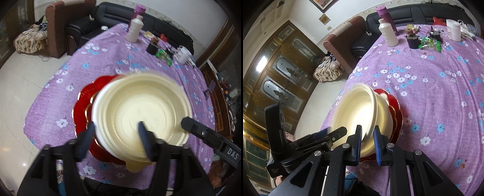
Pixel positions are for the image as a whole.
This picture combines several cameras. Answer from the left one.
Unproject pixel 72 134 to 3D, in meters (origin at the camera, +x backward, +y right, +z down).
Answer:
(-0.174, -0.094, 0.078)

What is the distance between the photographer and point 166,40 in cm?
92.9

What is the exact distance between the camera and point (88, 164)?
0.510 feet

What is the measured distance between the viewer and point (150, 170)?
17.1cm

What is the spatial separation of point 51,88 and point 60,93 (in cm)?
3.6

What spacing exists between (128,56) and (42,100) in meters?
0.347

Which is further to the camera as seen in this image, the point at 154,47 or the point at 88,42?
the point at 154,47

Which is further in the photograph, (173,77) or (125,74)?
(173,77)

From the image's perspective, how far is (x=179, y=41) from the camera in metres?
1.074

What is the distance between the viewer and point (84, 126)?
16.9 cm

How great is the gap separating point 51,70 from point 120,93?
1.394 metres

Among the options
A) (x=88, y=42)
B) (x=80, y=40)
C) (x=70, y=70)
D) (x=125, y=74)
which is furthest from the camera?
(x=80, y=40)

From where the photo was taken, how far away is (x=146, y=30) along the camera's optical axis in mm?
1097

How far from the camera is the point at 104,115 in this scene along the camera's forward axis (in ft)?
0.440

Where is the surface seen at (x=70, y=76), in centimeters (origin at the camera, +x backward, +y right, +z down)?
(-23.8, -12.9, -6.4)

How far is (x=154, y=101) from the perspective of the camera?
161 mm

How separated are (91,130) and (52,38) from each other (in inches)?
56.20
